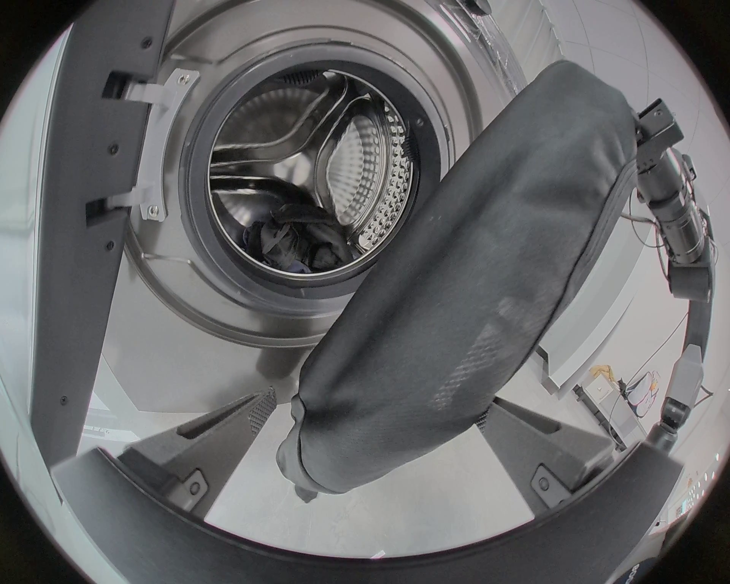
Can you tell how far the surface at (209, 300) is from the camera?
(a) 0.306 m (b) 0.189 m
(b) 0.189 m
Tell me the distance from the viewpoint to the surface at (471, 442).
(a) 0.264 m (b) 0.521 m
(b) 0.521 m
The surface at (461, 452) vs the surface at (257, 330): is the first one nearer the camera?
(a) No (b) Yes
(a) No
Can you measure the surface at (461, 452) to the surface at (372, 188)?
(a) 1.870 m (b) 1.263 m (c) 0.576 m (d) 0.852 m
(d) 0.852 m
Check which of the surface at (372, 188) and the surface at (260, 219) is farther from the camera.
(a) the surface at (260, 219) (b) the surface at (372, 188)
(b) the surface at (372, 188)
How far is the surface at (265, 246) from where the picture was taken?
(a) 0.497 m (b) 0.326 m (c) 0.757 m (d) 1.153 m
(b) 0.326 m
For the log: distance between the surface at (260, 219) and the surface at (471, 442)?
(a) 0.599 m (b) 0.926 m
(b) 0.926 m
